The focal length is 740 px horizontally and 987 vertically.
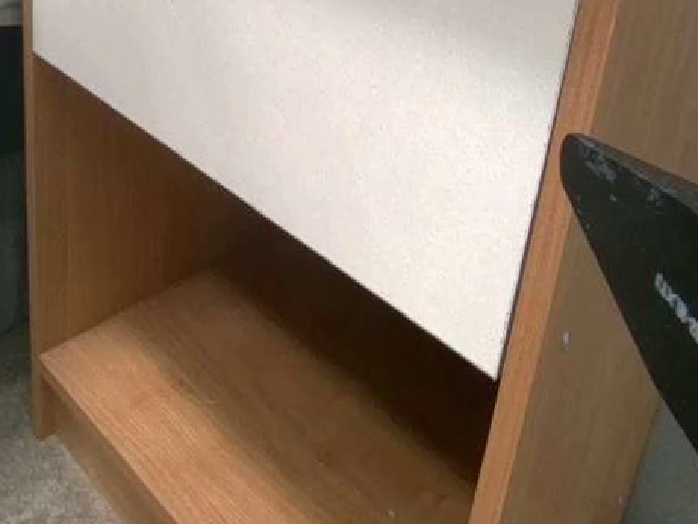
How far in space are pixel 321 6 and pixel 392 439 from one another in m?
0.360

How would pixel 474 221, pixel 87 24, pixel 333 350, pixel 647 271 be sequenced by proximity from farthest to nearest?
1. pixel 333 350
2. pixel 87 24
3. pixel 474 221
4. pixel 647 271

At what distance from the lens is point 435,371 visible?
721 millimetres

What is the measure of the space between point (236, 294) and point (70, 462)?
198 mm

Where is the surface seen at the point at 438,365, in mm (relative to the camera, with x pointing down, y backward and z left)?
(70, -727, -79)

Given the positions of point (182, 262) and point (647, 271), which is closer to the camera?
point (647, 271)

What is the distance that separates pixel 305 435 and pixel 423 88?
1.124 feet

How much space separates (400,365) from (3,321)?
37.5 cm

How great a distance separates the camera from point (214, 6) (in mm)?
388

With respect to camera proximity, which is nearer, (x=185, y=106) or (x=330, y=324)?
(x=185, y=106)

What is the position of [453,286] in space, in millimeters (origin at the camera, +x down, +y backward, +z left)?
(7, -349, -45)

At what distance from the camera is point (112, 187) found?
0.615 meters

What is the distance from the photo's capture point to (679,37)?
1.128 ft

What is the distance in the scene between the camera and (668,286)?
11.3 centimetres

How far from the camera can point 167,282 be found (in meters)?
0.709

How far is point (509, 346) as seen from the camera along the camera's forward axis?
33.9 centimetres

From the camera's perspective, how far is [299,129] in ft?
1.240

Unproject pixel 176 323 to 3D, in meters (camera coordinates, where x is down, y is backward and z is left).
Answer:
(0.042, -0.672, 0.159)

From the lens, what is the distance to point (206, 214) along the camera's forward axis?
0.727 metres

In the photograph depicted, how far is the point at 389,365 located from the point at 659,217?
1.965ft

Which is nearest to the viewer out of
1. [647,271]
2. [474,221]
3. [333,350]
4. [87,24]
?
[647,271]

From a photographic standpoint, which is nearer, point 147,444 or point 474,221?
point 474,221
